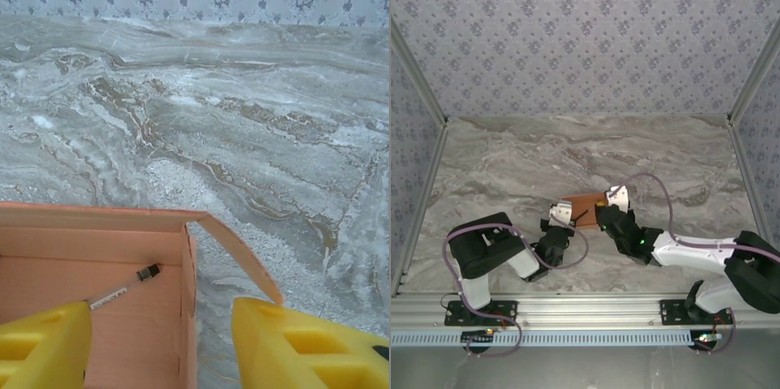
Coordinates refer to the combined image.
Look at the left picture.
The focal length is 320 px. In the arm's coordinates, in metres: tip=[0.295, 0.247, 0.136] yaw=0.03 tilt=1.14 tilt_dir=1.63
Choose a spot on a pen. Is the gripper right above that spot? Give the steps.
Pen: pixel (124, 288)
Where the gripper would land: (175, 382)
Offset right in the picture ~ -0.033 m
Offset up in the picture ~ 0.059 m
Picture right, in the arm's axes = (cos(yaw), sin(yaw)) = (cos(0.03), sin(0.03)) = (1.000, 0.030)
Picture up, in the arm's axes = (-sin(yaw), cos(yaw)) = (-0.030, 1.000)
Move = offset right * picture right + offset up * picture up = -0.033 * (1.000, 0.030) + 0.059 * (-0.030, 1.000) = (-0.035, 0.058) m
Goal = tip + move = (0.295, 0.247) + (-0.035, 0.058) = (0.260, 0.305) m
Length of the move = sqrt((-0.035)**2 + 0.058**2) = 0.068 m
Lined up (within 0.02 m)? 0.068 >= 0.02, so no
